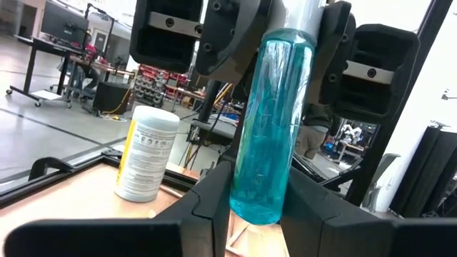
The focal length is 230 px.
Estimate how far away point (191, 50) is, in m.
0.163
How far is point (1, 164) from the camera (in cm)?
178.0
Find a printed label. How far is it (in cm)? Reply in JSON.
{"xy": [148, 145], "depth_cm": 50.6}
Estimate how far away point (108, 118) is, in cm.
373.5
